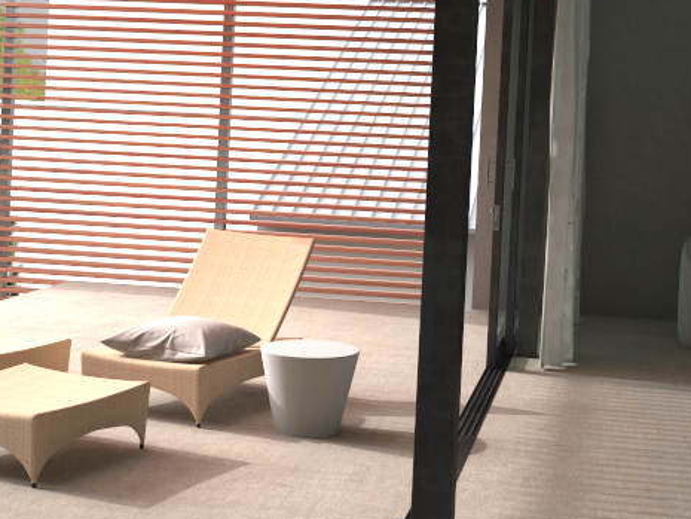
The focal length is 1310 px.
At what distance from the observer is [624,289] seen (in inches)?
402

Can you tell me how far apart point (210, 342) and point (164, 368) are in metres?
0.25

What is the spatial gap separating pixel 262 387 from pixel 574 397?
1714 mm

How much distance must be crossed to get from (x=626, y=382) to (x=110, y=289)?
15.5 ft

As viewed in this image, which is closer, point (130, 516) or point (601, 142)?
point (130, 516)

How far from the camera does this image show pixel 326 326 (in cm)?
941

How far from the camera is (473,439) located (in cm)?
627

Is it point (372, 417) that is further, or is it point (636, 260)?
point (636, 260)

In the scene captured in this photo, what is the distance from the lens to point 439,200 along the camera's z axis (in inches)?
157

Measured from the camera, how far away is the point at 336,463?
19.3 feet

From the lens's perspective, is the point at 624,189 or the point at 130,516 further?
the point at 624,189

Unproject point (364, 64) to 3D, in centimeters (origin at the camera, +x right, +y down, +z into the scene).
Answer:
(25, -253, 1697)

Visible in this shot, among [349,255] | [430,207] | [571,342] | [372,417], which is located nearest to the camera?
[430,207]

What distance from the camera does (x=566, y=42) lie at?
7.83 meters

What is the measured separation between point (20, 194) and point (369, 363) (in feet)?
35.0

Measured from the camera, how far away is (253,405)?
6.92 metres

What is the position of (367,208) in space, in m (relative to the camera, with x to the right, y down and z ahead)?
(0.18, -0.41, 10.62)

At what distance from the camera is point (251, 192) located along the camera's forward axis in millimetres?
10811

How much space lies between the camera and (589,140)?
10140 millimetres

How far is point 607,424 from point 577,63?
255 cm

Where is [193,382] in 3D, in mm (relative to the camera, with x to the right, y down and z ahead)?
(-713, 577, 6375)

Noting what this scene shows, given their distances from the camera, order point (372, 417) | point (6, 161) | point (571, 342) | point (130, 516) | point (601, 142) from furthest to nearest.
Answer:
1. point (6, 161)
2. point (601, 142)
3. point (571, 342)
4. point (372, 417)
5. point (130, 516)

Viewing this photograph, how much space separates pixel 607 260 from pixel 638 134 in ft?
3.34
